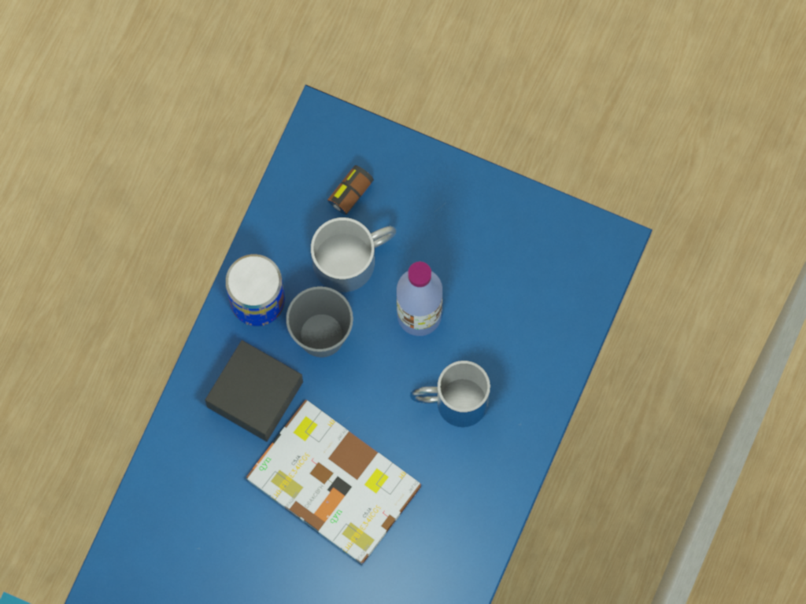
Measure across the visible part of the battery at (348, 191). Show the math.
Real span ≈ 6.7 cm
Edges: (335, 209), (365, 170)
Span in pixels = √((365 − 335)² + (209 − 170)²) = 49 px
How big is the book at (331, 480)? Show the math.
Real span ≈ 19.3 cm
Edges: (275, 439), (392, 525)
Span in pixels = √((392 − 275)² + (525 − 439)²) = 145 px
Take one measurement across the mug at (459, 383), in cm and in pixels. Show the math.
Real span ≈ 8.3 cm
Edges: (440, 414), (473, 362)
Span in pixels = √((473 − 440)² + (414 − 362)²) = 62 px
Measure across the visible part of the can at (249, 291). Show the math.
Real span ≈ 7.2 cm
Edges: (228, 296), (282, 284)
Span in pixels = √((282 − 228)² + (296 − 284)²) = 55 px
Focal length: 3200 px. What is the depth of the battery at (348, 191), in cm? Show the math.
Depth = focal length × real span / span in pixels = 3200 × 6.7 / 49 = 437.6 cm
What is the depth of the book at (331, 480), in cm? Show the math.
Depth = focal length × real span / span in pixels = 3200 × 19.3 / 145 = 425.9 cm
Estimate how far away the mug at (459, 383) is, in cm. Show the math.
Depth = focal length × real span / span in pixels = 3200 × 8.3 / 62 = 428.4 cm
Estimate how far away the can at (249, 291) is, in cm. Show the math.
Depth = focal length × real span / span in pixels = 3200 × 7.2 / 55 = 418.9 cm
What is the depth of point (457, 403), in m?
4.279
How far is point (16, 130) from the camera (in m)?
5.267
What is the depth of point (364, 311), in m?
4.313
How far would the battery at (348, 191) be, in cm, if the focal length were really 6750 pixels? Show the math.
Depth = focal length × real span / span in pixels = 6750 × 6.7 / 49 = 923.0 cm
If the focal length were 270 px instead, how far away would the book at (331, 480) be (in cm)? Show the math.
Depth = focal length × real span / span in pixels = 270 × 19.3 / 145 = 35.9 cm
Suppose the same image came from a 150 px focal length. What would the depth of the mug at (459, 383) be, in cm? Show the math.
Depth = focal length × real span / span in pixels = 150 × 8.3 / 62 = 20.1 cm
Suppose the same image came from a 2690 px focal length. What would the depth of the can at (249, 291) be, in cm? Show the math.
Depth = focal length × real span / span in pixels = 2690 × 7.2 / 55 = 352.1 cm
